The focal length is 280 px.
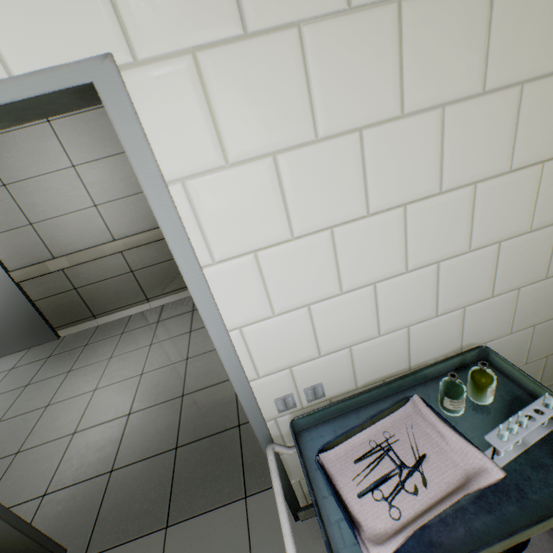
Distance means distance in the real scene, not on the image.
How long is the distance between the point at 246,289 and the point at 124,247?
354cm

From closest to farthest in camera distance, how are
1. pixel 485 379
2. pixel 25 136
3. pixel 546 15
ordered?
1. pixel 546 15
2. pixel 485 379
3. pixel 25 136

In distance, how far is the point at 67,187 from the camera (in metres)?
3.41

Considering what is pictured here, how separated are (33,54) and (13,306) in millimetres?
4546

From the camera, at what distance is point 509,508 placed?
2.59 ft

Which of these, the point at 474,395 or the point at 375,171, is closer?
the point at 375,171

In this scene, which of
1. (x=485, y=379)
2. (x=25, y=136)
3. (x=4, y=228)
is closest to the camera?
(x=485, y=379)

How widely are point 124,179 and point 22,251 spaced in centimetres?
166

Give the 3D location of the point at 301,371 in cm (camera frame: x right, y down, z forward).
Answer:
(10, 37, 109)

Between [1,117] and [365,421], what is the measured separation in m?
1.43

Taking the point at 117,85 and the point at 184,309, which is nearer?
the point at 117,85

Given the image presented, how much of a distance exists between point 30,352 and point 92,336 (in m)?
0.94

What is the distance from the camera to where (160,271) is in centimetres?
408

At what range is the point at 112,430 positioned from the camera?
2.41 metres

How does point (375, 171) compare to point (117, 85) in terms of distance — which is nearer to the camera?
point (117, 85)

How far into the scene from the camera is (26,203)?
11.1 feet

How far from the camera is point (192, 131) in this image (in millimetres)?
680

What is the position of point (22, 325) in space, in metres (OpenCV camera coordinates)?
(-3.60, 0.69, 3.91)

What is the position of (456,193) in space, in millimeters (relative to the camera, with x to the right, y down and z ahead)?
(588, -269, 902)

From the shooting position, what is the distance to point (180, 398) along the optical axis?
8.33 feet

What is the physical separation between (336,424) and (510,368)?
0.72 m

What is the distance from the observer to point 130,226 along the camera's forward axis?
3738 mm

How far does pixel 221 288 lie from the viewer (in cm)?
87
